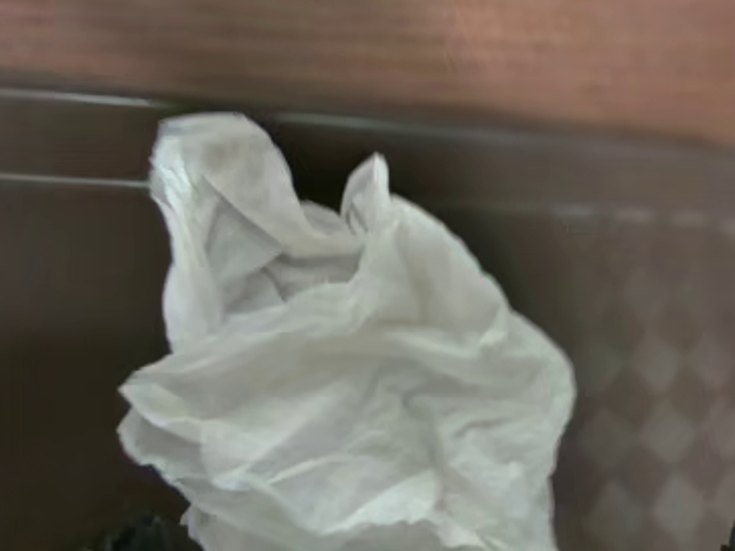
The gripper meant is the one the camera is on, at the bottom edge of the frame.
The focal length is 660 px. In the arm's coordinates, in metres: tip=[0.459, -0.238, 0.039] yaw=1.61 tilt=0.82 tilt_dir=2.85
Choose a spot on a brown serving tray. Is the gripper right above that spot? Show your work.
Brown serving tray: at (709, 410)
Going straight down, the gripper lands at: (416, 538)
Error right in the picture ≈ 0.088 m
Error up in the picture ≈ 0.031 m
Picture right, in the arm's axes = (cos(yaw), sin(yaw)) = (cos(1.61), sin(1.61)) = (-0.039, 0.999)
Picture up, in the arm's axes = (-sin(yaw), cos(yaw)) = (-0.999, -0.039)
Move = error right × picture right + error up × picture up = 0.088 × (-0.039, 0.999) + 0.031 × (-0.999, -0.039) = (-0.034, 0.087) m
Goal = tip + move = (0.459, -0.238) + (-0.034, 0.087) = (0.425, -0.151) m
Length of the move = √((-0.034)² + 0.087²) = 0.093 m
Lined up (within 0.02 m)? 0.093 ≥ 0.02, so no
